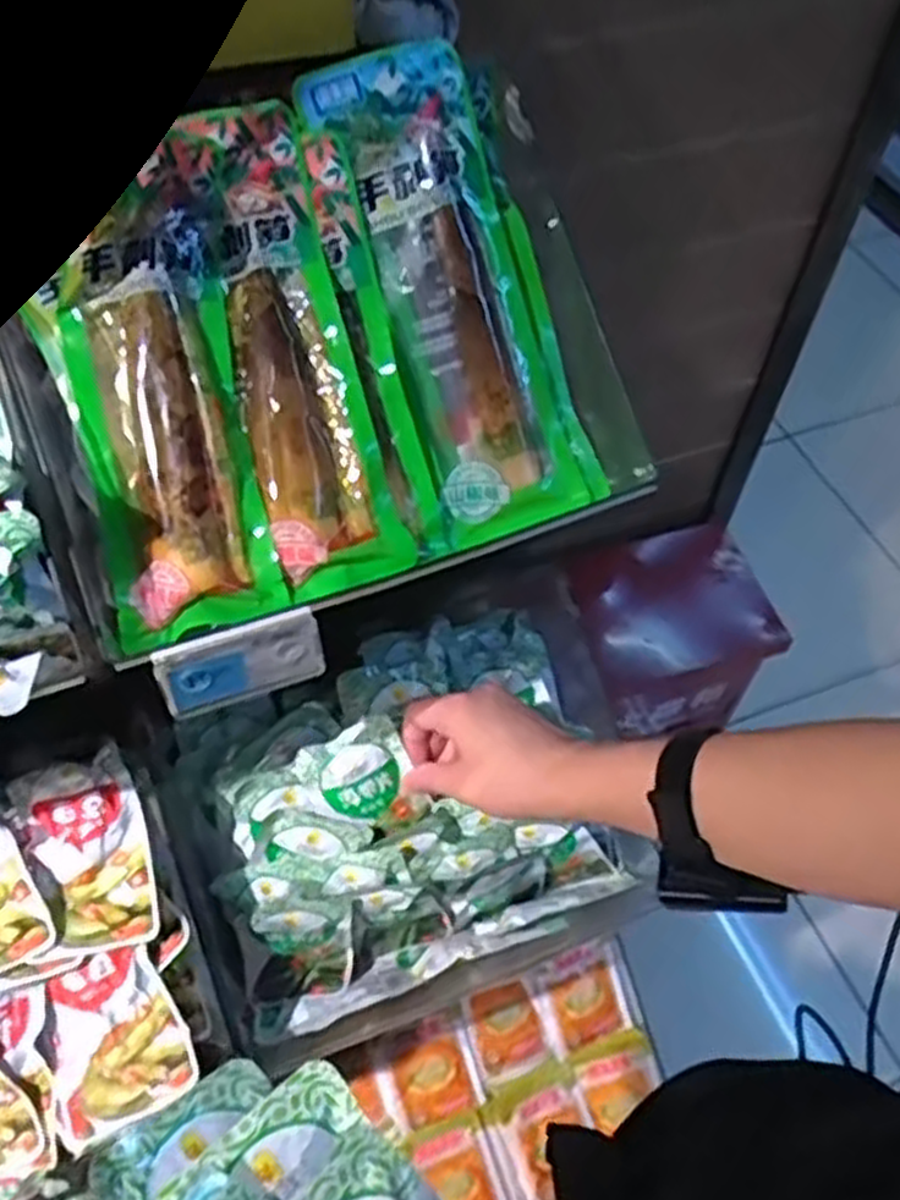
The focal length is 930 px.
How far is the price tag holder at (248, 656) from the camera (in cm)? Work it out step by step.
Edge pixels: (159, 687), (320, 638)
Physical size ≈ 8.4 cm
Size in the image = sqrt((320 - 159)^2 + (687 - 638)^2) = 168 px
Depth = focal length * physical size / size in the image = 930 * 8.4 / 168 = 46.5 cm
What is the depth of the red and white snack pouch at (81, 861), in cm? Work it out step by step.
Edge pixels: (51, 764), (120, 946)
Physical size ≈ 11.4 cm
Size in the image = sqrt((120 - 51)^2 + (946 - 764)^2) = 195 px
Depth = focal length * physical size / size in the image = 930 * 11.4 / 195 = 54.4 cm
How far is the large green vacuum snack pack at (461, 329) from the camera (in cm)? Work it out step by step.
Edge pixels: (357, 55), (514, 532)
Physical size ≈ 28.0 cm
Size in the image = sqrt((514 - 357)^2 + (532 - 55)^2) = 502 px
Depth = focal length * physical size / size in the image = 930 * 28.0 / 502 = 51.9 cm
